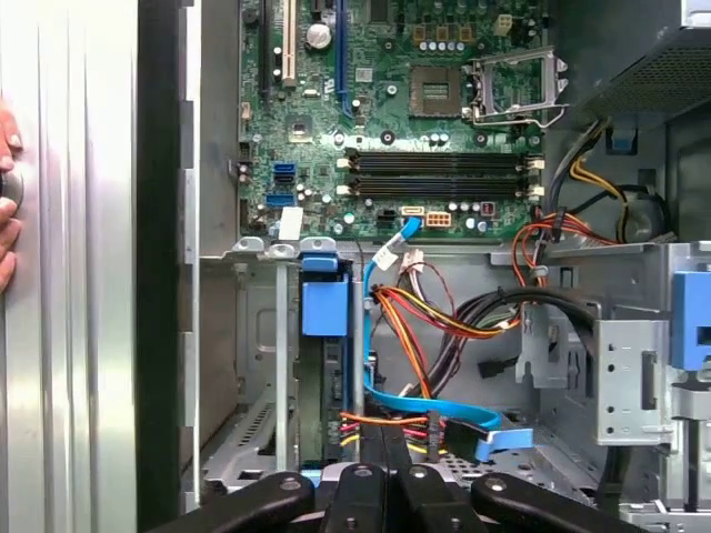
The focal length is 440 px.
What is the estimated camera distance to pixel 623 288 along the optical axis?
9.80 inches

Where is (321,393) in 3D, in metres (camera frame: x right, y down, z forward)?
(-0.017, 0.062, 0.224)

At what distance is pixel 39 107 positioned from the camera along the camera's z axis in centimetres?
37.7

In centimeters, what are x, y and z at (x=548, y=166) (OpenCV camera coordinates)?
(16.2, -8.9, 36.7)

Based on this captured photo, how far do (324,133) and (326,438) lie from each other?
0.241 meters

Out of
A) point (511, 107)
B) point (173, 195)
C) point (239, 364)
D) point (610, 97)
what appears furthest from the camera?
point (239, 364)

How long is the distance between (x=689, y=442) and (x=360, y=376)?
165mm

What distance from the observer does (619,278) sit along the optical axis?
9.94 inches

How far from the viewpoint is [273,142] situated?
359 mm

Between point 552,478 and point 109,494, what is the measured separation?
1.188ft

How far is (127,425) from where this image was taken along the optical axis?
0.380 meters

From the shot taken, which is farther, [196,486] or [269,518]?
[196,486]

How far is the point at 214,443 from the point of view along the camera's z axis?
0.915 ft

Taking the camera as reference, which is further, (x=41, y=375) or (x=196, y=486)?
(x=41, y=375)

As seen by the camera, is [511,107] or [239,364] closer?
[511,107]

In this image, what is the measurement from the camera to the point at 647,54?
24.2cm

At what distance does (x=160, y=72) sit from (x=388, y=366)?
27.2 centimetres

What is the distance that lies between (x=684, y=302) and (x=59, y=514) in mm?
491

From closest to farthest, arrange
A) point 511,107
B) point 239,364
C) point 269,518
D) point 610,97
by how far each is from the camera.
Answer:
point 269,518 → point 610,97 → point 511,107 → point 239,364

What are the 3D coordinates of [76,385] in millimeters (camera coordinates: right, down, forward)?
(-244, 99, 380)

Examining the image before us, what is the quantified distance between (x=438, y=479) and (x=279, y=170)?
0.290 m

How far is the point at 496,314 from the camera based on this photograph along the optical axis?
0.354 metres

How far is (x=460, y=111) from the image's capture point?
1.169 ft
